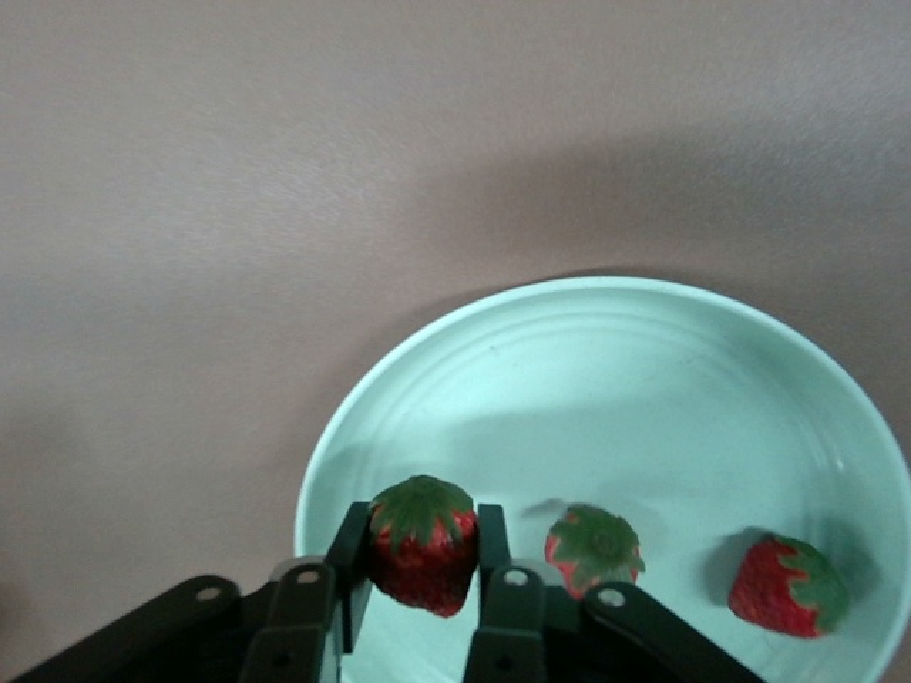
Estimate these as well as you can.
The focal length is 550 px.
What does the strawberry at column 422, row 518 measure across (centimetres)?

2.7 cm, roughly.

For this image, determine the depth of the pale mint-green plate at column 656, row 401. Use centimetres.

Looks like 18.7 cm.

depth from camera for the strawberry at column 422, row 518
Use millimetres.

The camera is 138 mm from the strawberry at column 422, row 518.

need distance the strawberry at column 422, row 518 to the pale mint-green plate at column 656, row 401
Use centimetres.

Roughly 9.4 cm.

